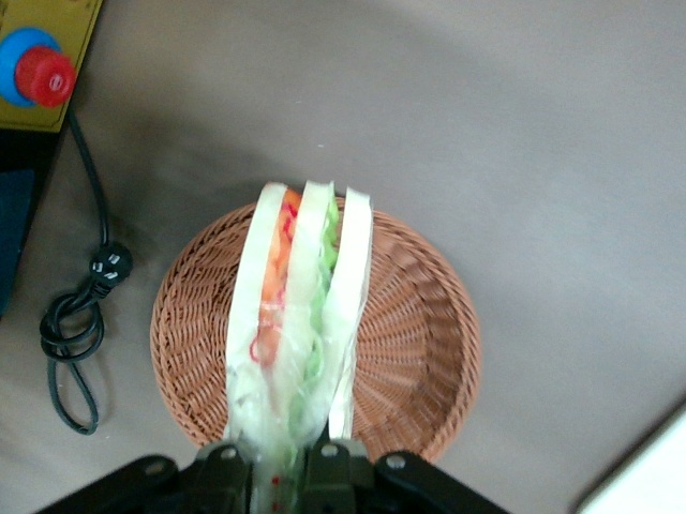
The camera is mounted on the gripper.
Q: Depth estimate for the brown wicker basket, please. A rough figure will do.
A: ~407 millimeters
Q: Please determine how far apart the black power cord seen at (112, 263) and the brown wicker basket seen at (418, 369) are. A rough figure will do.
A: ~306 millimeters
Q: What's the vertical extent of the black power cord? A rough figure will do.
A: ~34 millimeters
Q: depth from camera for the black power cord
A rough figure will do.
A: ~381 millimeters
